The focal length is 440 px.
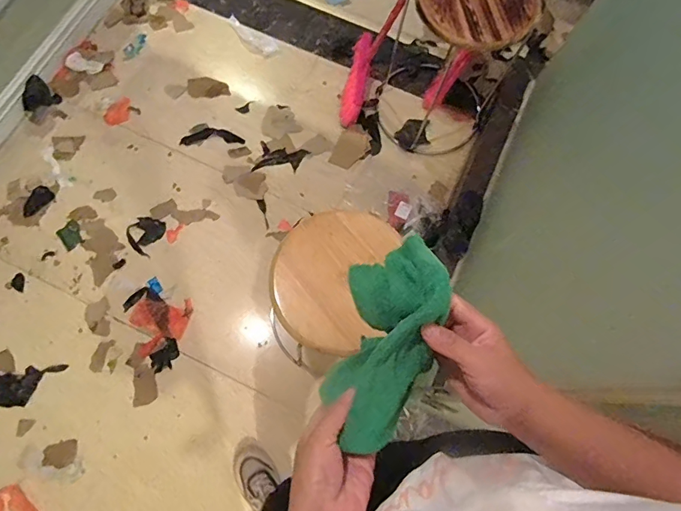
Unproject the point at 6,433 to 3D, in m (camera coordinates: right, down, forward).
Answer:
(-0.864, 0.462, 1.084)

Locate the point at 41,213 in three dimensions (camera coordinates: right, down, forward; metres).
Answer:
(-0.901, -0.126, 1.268)

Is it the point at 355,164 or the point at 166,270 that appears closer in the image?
the point at 166,270

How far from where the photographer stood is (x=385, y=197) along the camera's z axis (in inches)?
53.52

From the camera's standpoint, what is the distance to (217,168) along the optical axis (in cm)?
136.0

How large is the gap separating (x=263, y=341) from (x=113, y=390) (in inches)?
16.45

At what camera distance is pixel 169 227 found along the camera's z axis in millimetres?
1294

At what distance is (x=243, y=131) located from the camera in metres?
1.418

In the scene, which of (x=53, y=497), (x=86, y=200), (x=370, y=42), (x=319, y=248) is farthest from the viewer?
(x=370, y=42)

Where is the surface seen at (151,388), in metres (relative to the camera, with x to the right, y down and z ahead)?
(-0.508, 0.356, 1.153)

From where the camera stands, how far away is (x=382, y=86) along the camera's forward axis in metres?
1.496

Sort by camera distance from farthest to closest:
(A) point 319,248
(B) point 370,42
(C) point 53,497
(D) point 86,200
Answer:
1. (B) point 370,42
2. (D) point 86,200
3. (C) point 53,497
4. (A) point 319,248

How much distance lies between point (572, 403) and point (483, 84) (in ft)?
4.539

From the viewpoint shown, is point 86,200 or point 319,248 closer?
point 319,248

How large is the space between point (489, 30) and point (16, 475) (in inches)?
62.04

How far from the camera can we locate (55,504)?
1.045 meters

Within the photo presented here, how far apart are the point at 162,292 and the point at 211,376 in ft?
0.905

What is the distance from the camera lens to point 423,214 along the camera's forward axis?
4.370 feet

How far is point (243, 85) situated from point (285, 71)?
151 mm

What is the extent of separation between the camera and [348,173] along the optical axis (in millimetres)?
1397

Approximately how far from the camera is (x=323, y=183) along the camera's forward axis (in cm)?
138.4

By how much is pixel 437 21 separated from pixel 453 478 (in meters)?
1.013

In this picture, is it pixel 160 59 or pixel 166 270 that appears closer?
pixel 166 270
